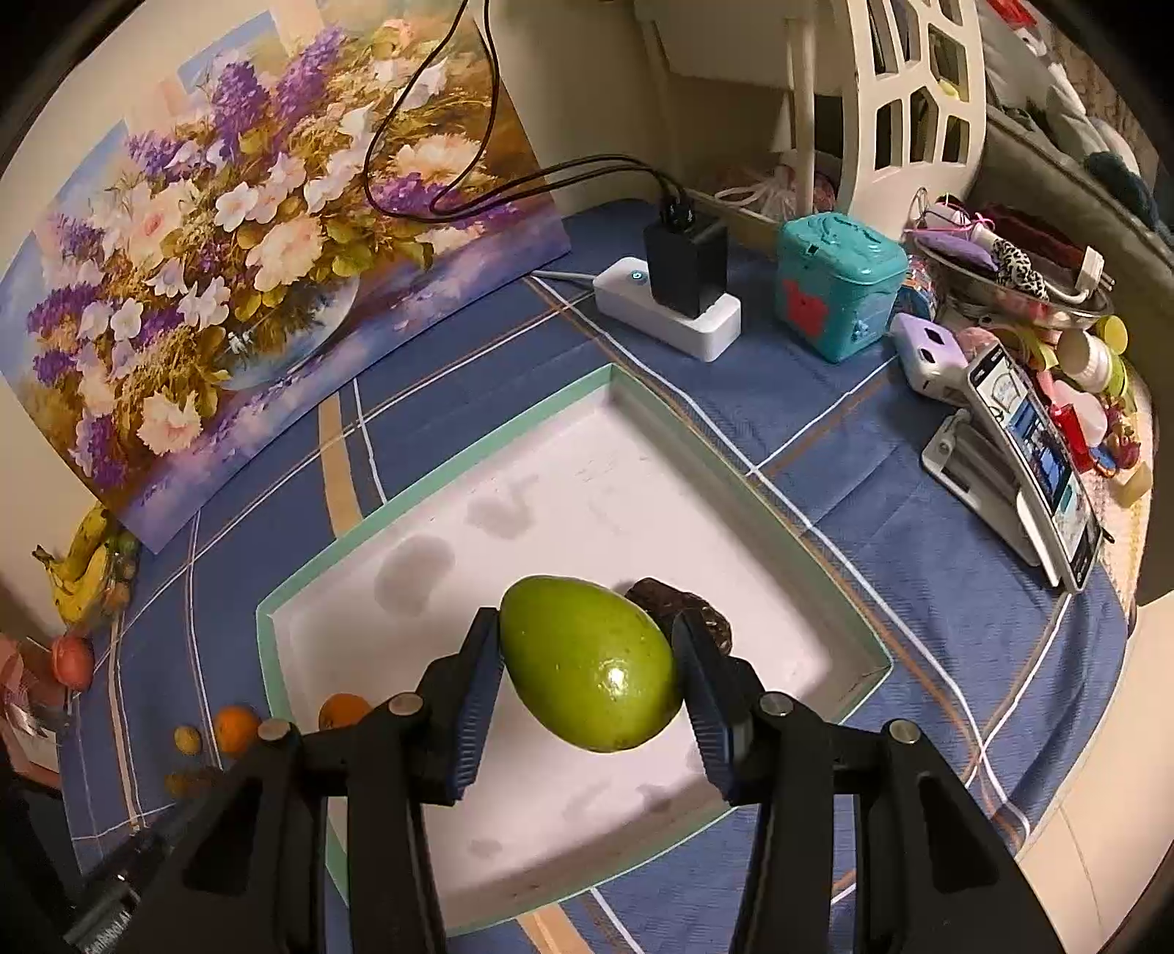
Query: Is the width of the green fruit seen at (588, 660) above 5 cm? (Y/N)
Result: N.
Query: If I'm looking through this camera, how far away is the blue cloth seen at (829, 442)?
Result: Approximately 24.8 cm.
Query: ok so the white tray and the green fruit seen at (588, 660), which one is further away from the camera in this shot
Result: The white tray.
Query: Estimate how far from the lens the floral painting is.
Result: Approximately 29.4 cm.
